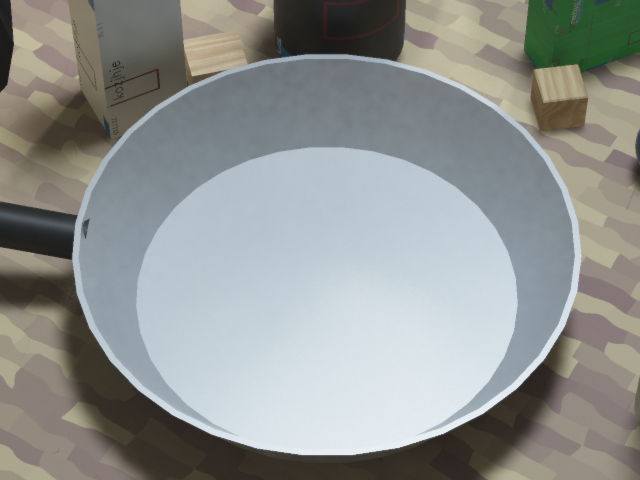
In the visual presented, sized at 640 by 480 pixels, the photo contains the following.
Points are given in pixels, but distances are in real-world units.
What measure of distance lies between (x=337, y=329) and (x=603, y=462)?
142mm

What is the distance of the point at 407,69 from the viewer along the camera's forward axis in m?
1.054

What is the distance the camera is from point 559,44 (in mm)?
1084

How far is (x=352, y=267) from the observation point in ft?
3.372

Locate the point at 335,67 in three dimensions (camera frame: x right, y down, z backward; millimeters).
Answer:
(8, -88, -1060)

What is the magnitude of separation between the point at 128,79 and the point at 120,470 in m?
0.210

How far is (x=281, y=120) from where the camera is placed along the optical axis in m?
1.068

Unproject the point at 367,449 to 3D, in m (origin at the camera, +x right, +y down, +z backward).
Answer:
(0.021, 0.092, -0.914)

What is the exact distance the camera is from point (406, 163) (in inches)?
42.08

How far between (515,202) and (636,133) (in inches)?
3.73

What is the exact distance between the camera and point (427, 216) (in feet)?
3.436

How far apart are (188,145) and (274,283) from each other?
87mm

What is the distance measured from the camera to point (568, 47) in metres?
1.090

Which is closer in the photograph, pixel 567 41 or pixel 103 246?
pixel 103 246

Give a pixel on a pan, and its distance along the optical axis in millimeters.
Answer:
[320, 255], 1032 millimeters

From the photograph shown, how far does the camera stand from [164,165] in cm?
104.4

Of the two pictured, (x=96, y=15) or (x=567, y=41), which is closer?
(x=96, y=15)
